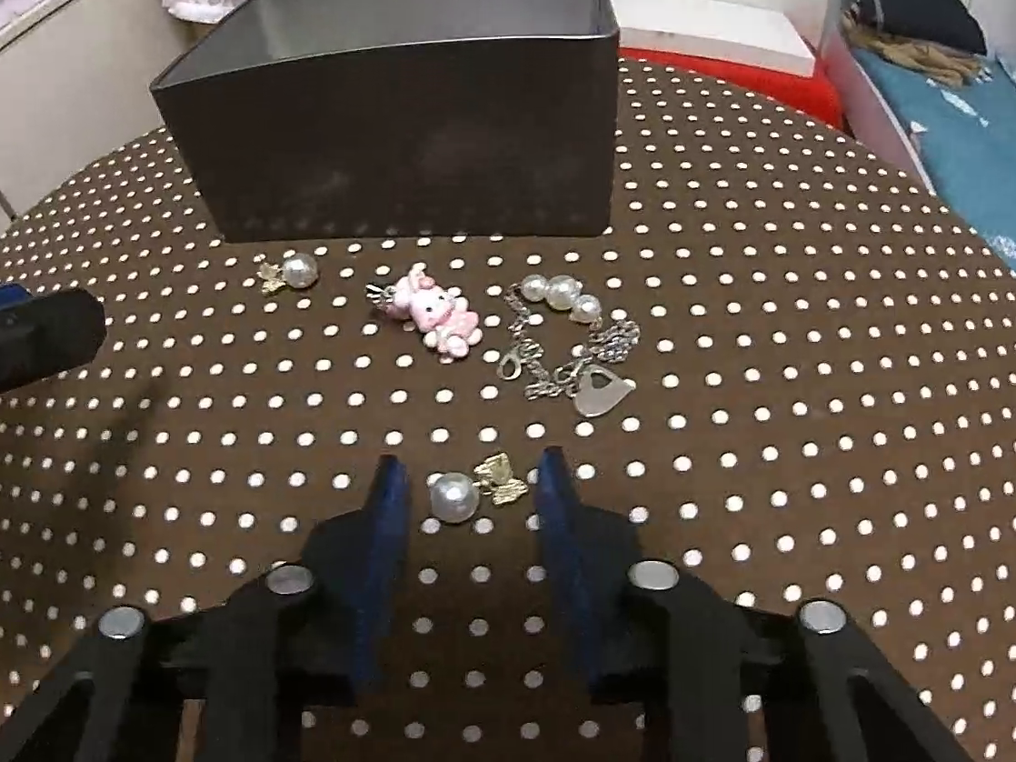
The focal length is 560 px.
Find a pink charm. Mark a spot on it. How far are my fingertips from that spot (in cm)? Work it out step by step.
Where the fingertips would meet: at (470, 495), depth ~ 12.9 cm
Pink charm: at (448, 327), depth ~ 15.0 cm
Forward = object depth - fingertip depth = 15.0 - 12.9 = 2.1 cm
Right of the fingertips ~ -0.6 cm
Down from the fingertips ~ -4.0 cm
Straight-line distance = sqrt(forward**2 + right**2 + down**2) = sqrt(2.1**2 + (-0.6)**2 + (-4.0)**2) = 4.6 cm
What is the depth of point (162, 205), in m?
0.221
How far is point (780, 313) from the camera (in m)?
0.149
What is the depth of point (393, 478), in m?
0.105
